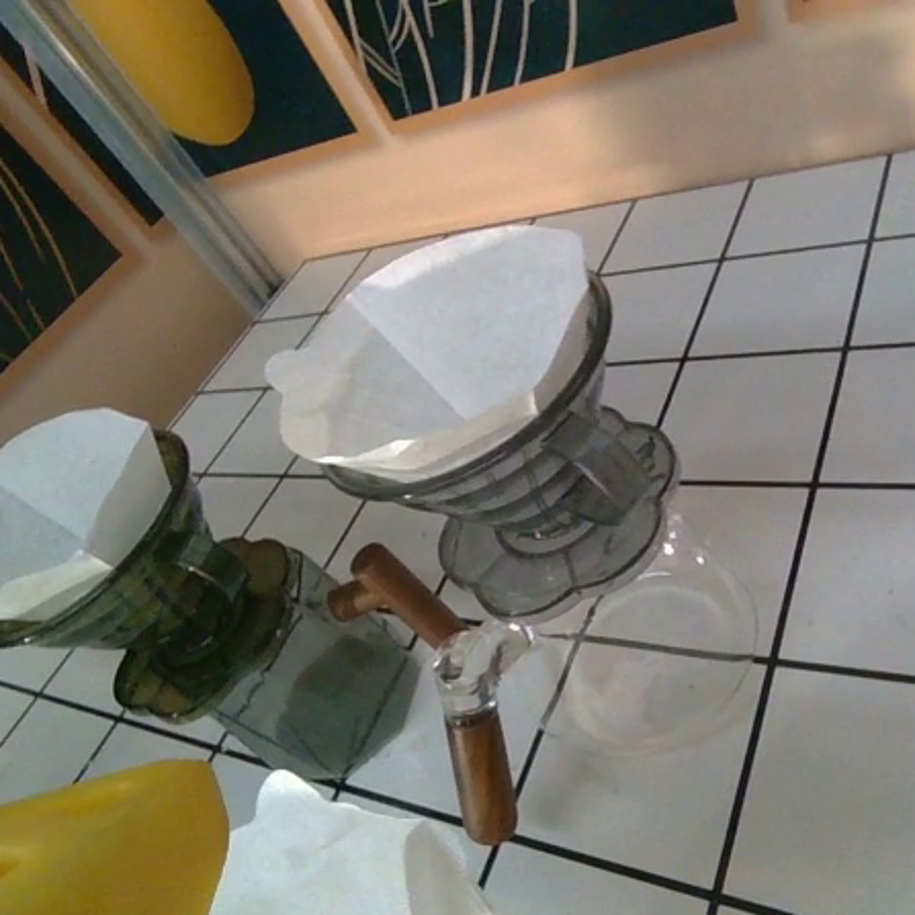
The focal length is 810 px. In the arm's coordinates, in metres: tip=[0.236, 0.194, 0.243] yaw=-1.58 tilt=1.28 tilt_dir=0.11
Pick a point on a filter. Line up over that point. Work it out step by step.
Filter: pixel (62, 514)
Going straight down, the gripper lands: below the image
Offset right in the image ≈ -0.213 m
Offset up in the image ≈ 0.158 m
Image right, in the arm's axes = (cos(yaw), sin(yaw)) = (cos(-1.58), sin(-1.58)) = (-0.009, -1.000)
Image up, in the arm's axes = (-sin(yaw), cos(yaw)) = (1.000, -0.009)
Move = offset right * image right + offset up * image up = -0.213 * (-0.009, -1.000) + 0.158 * (1.000, -0.009) = (0.160, 0.212) m
Target = tip + move = (0.236, 0.194) + (0.160, 0.212) = (0.396, 0.406) m
Distance to move = sqrt(0.160^2 + 0.212^2) = 0.266 m
Lined up to begin with (within 0.02 m)? 0.266 >= 0.02, so no
